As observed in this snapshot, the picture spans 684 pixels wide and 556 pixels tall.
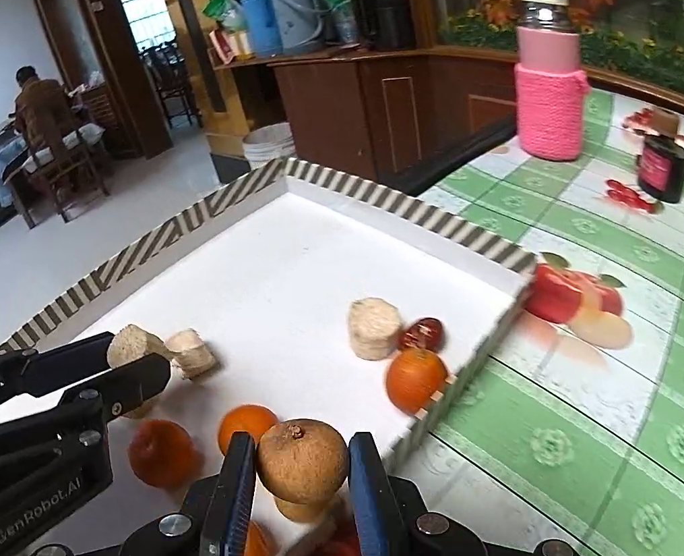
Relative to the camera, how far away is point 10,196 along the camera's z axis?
8.691ft

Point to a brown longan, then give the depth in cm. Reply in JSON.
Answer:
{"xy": [303, 459], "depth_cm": 10.2}

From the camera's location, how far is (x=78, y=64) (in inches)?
135.73

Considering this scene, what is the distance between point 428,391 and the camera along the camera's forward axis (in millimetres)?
179

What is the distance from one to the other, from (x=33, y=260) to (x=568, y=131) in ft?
9.692

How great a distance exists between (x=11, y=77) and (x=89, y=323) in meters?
4.889

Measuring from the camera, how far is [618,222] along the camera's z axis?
31.1 cm

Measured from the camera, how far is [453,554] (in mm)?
63

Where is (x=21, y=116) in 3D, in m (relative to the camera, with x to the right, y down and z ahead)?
(-2.201, -1.280, 2.169)

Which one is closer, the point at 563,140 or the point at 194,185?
the point at 563,140

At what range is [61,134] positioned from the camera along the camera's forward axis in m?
2.409

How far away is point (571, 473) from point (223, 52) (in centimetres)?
200.3

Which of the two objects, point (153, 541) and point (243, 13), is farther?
point (243, 13)

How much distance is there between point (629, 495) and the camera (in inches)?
5.60

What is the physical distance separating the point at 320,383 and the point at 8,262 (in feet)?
10.586

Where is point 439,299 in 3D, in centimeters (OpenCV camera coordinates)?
(6.0, 1.2, 25.2)

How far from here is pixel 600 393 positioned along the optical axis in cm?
19.0

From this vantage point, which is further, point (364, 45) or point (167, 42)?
point (167, 42)
